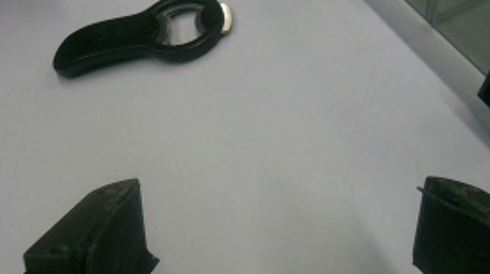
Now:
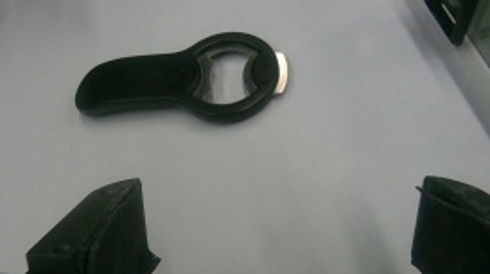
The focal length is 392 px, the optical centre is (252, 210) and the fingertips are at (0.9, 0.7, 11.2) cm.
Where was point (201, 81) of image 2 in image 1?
[161, 32]
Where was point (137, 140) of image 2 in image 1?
[110, 87]
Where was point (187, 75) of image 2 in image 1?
[147, 28]
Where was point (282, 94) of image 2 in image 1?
[229, 31]
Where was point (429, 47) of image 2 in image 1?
out of view
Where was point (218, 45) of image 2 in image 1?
[172, 4]
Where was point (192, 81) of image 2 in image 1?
[153, 32]
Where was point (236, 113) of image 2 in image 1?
[191, 49]
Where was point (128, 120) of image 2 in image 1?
[101, 74]
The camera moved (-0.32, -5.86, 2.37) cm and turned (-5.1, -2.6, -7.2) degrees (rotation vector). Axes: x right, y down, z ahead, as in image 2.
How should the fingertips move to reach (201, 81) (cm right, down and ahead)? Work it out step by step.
Match in image 1: (161, 32)
Lens distortion: small
Corrected for the turn = (161, 32) rotated by (5.1, 2.6, 7.2) degrees = (202, -20)
Shift in y = -20 - 81 = -101 px
Pixels from centre = -20 - 210 = -230 px
Depth = (focal length × move down - pixels from centre × move ahead) / shift = (392 × (-5.86) - (-230) × 2.37) / (-101) = (-2297.12 - (-545.1)) / (-101) = -1752.02 / (-101) = 17.3 cm
Right of the camera = (x - centre x) × depth / focal length = (201 - 252) × 17.3 / 392 = -2.3 cm
Down from the camera = (y - centre y) × depth / focal length = (81 - 210) × 17.3 / 392 = -5.7 cm
Offset = (right, down, depth) - fingertips = (-2.3, -5.7, 17.3) - (0.9, 0.7, 11.2) = (-3.2, -6.4, 6.1) cm
Between the fingers? no
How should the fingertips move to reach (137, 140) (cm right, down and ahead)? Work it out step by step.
Match in image 1: (110, 87)
Lens distortion: small
Corrected for the turn = (110, 87) rotated by (5.1, 2.6, 7.2) degrees = (144, 33)
Shift in y = 33 - 140 = -107 px
Pixels from centre = 33 - 210 = -177 px
Depth = (focal length × move down - pixels from centre × move ahead) / shift = (392 × (-5.86) - (-177) × 2.37) / (-107) = (-2297.12 - (-419.49)) / (-107) = -1877.63 / (-107) = 17.5 cm
Right of the camera = (x - centre x) × depth / focal length = (137 - 252) × 17.5 / 392 = -5.1 cm
Down from the camera = (y - centre y) × depth / focal length = (140 - 210) × 17.5 / 392 = -3.1 cm
Offset = (right, down, depth) - fingertips = (-5.1, -3.1, 17.5) - (0.9, 0.7, 11.2) = (-6.0, -3.8, 6.3) cm
Between the fingers? no
